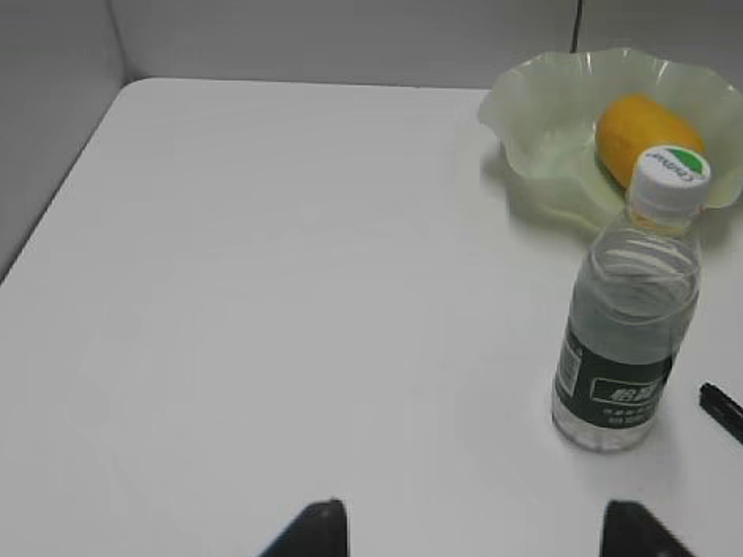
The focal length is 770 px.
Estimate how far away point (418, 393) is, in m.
0.441
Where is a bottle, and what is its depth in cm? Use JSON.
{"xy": [638, 280], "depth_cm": 33.6}
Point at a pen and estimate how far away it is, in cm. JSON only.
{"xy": [729, 414], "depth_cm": 42.9}
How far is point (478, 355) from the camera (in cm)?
46.3
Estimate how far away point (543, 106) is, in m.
0.615
